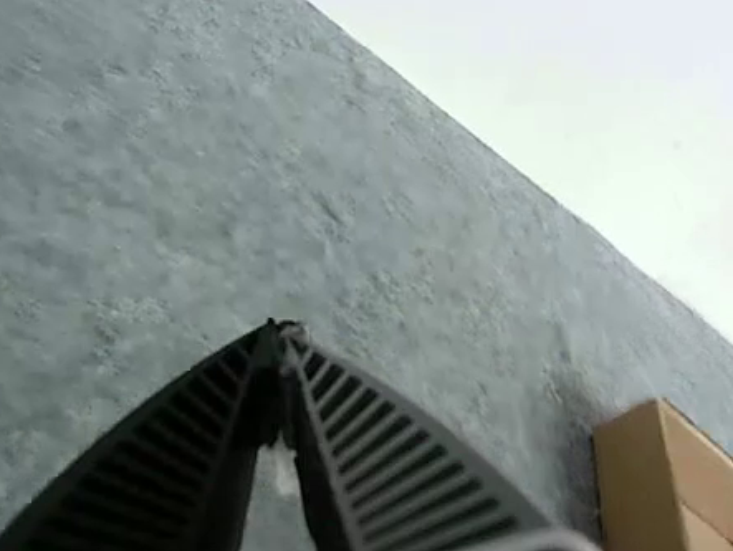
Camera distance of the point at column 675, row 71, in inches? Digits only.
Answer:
18.7
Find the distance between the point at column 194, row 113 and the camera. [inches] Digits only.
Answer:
11.9
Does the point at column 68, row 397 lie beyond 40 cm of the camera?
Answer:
no
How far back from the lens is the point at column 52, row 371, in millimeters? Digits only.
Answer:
203
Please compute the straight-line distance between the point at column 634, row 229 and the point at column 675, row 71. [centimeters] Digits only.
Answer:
13.5
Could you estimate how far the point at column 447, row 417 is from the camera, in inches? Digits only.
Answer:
12.4
